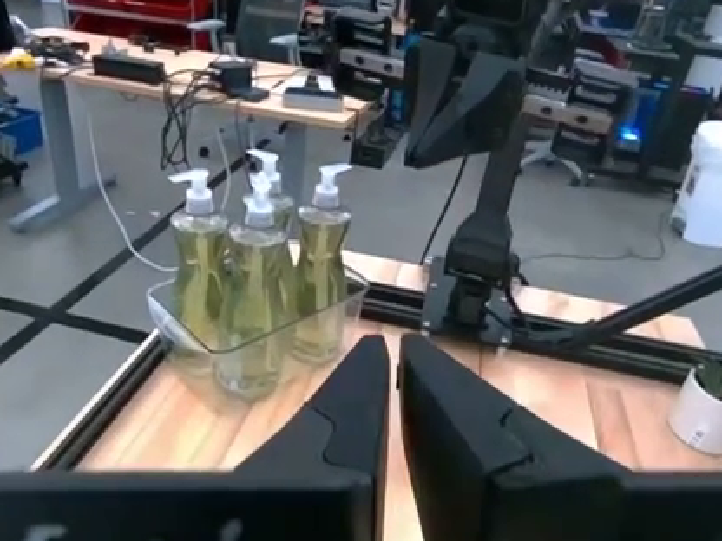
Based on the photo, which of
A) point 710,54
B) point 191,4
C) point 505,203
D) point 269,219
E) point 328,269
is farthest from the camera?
point 191,4

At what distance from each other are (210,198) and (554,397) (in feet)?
1.58

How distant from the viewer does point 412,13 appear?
431.6cm

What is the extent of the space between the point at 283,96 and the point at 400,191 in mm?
1542

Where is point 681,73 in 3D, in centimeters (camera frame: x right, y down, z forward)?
(201.9, -124.4, 357.1)

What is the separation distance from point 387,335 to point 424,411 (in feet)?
2.31

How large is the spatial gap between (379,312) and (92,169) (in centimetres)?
271.5

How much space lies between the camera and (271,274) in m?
0.60

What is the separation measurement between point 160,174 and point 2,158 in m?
0.81

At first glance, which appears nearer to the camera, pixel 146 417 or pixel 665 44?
pixel 146 417

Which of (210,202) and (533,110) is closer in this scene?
(533,110)

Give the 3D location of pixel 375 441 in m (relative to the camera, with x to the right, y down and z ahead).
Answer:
(0.002, 0.020, 0.067)

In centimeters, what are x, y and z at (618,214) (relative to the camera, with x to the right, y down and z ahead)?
(160.0, -35.1, 352.8)

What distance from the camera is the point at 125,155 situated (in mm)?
3459

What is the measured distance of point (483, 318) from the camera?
0.78 metres

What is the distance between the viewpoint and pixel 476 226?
0.75m

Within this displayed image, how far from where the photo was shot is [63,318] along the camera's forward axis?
6.671ft

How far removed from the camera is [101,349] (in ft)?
6.29

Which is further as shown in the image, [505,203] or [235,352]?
[505,203]

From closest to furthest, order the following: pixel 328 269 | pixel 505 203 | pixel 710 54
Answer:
pixel 328 269 < pixel 505 203 < pixel 710 54

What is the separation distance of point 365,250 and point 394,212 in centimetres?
50.6

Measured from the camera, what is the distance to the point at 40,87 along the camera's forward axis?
8.185ft

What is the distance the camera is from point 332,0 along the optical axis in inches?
175.52
